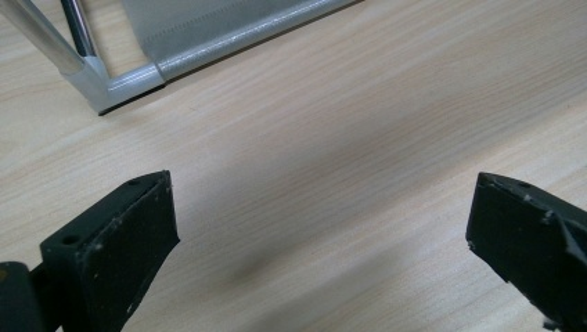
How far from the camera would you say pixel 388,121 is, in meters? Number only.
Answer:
0.146
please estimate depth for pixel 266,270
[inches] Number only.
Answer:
4.8
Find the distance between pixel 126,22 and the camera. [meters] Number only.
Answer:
0.169
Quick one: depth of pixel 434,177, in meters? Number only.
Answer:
0.136
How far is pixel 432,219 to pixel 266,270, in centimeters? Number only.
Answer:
7.4
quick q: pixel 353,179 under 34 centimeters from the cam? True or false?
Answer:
True.
